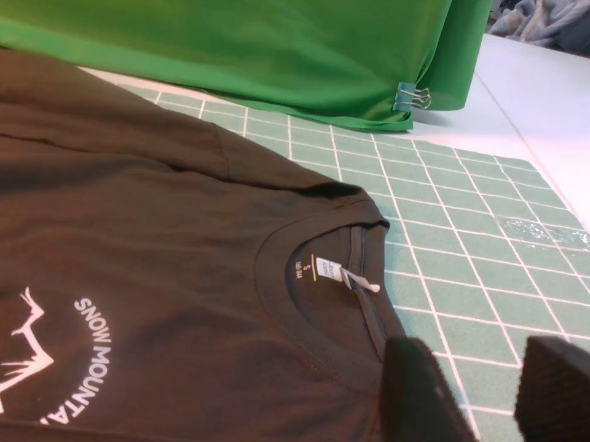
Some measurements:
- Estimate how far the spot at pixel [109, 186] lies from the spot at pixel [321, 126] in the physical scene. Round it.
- 8 inches
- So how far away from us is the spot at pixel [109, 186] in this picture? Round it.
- 12 inches
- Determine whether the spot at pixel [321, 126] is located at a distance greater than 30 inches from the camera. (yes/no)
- no
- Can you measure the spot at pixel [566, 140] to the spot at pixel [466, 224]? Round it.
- 10 inches
